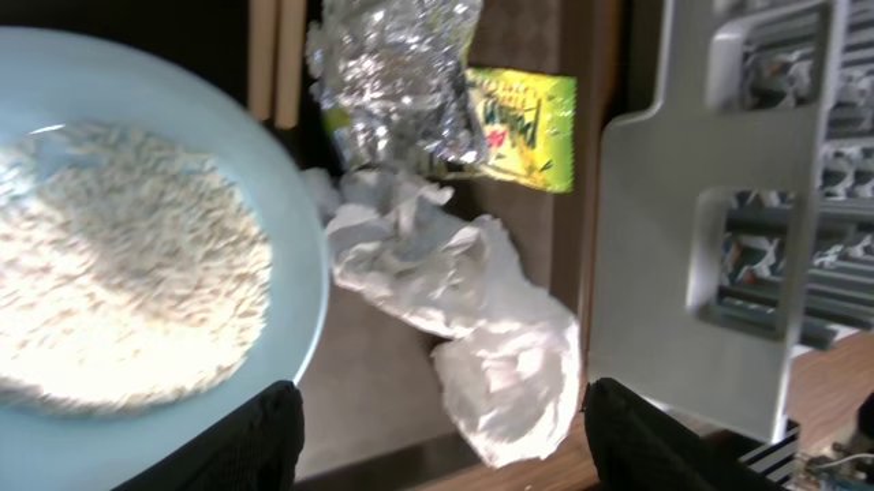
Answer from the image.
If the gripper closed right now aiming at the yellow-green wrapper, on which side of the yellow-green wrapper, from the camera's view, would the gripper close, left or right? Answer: Left.
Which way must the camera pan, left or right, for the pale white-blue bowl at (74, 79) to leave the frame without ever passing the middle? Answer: Right.
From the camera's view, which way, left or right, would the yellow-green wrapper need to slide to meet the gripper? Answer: Left.
